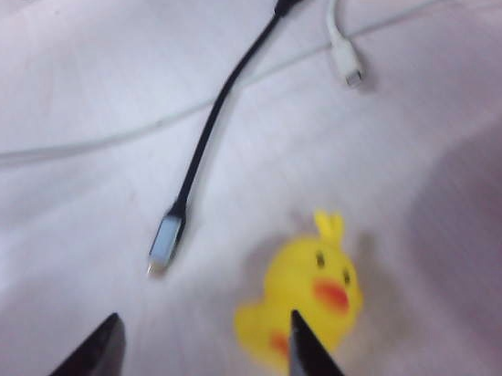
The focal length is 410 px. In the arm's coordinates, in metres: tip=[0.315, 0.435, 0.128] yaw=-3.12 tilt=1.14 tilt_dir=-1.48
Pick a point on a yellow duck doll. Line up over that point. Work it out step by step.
Yellow duck doll: pixel (310, 277)
Going straight down, the gripper lands at: (250, 359)
Offset right in the image ≈ 0.024 m
Offset up in the image ≈ 0.023 m
Image right, in the arm's axes = (cos(yaw), sin(yaw)) = (cos(-3.12), sin(-3.12)) = (-1.000, -0.022)
Image up, in the arm's axes = (-sin(yaw), cos(yaw)) = (0.022, -1.000)
Move = offset right × image right + offset up × image up = 0.024 × (-1.000, -0.022) + 0.023 × (0.022, -1.000) = (-0.023, -0.024) m
Goal = tip + move = (0.315, 0.435) + (-0.023, -0.024) = (0.292, 0.411) m
Distance to move = √((-0.023)² + (-0.024)²) = 0.033 m
Lined up to begin with (within 0.02 m)? 0.033 ≥ 0.02, so no
